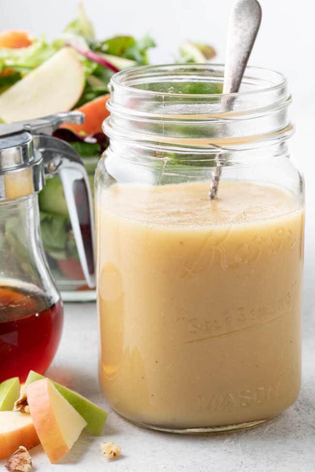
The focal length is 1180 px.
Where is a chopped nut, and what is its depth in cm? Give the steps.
Location: (22, 401)
Endpoints: (21, 412), (24, 385)
Size in pixels = sqrt((24 - 21)^2 + (412 - 385)^2) = 27 px
Actual size: about 1.1 cm
Distance from the camera = focal length * actual size / size in pixels = 1180 * 1.1 / 27 = 48.1 cm
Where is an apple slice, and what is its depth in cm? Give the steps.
Location: (54, 419)
Endpoints: (38, 380), (66, 453)
Size in pixels = sqrt((66 - 38)^2 + (453 - 380)^2) = 78 px
Actual size: about 2.9 cm
Distance from the camera = focal length * actual size / size in pixels = 1180 * 2.9 / 78 = 43.9 cm
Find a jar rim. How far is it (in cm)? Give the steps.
Location: (198, 68)
Endpoints: (111, 78), (287, 80)
Size in pixels = sqrt((287 - 111)^2 + (80 - 78)^2) = 176 px
Actual size: about 6.9 cm
Distance from the camera = focal length * actual size / size in pixels = 1180 * 6.9 / 176 = 46.3 cm
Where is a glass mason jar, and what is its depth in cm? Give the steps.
Location: (200, 250)
Endpoints: (194, 64), (203, 430)
Size in pixels = sqrt((203 - 194)^2 + (430 - 64)^2) = 366 px
Actual size: about 13.6 cm
Distance from the camera = focal length * actual size / size in pixels = 1180 * 13.6 / 366 = 43.8 cm
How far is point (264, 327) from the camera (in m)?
0.440
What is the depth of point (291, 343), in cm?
45.2
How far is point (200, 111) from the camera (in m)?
0.423
